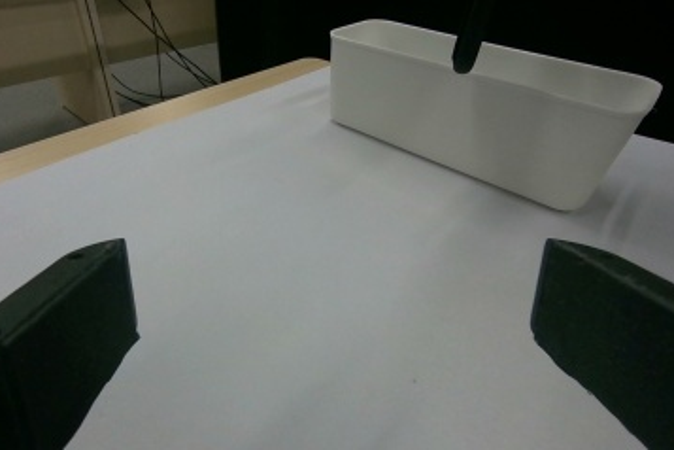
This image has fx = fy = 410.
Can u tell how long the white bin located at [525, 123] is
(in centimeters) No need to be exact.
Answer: 26 centimetres.
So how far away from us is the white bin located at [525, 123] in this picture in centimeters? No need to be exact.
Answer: 32 centimetres.
